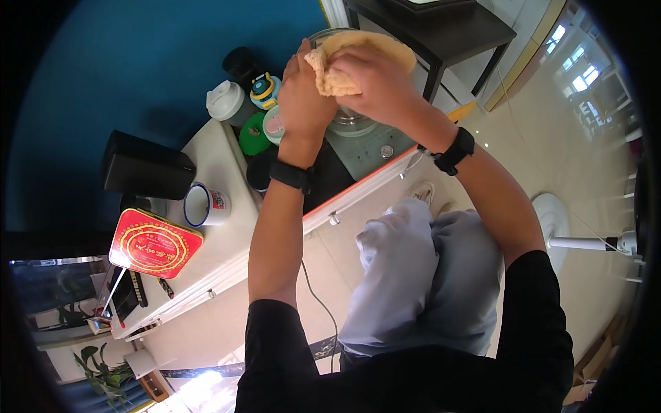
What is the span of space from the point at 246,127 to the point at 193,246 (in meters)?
0.29

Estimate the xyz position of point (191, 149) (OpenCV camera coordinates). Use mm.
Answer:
(-331, -145, 428)

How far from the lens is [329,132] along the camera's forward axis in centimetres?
47.2

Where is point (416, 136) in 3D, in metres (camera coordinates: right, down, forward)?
(0.106, -0.086, 0.225)

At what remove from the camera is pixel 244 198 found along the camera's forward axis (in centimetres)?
38.0

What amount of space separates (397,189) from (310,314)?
62.5cm

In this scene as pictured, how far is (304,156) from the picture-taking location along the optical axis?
0.844 ft

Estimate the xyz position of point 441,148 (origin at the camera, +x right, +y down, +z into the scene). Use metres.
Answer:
(0.132, -0.069, 0.213)

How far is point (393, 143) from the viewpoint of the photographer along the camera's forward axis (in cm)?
41.8

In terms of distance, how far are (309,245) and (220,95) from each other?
637 mm

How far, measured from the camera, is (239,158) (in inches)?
16.26

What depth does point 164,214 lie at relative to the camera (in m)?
0.43

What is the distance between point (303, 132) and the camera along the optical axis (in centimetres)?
25.3

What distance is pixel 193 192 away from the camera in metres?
0.33

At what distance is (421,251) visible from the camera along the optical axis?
273 mm
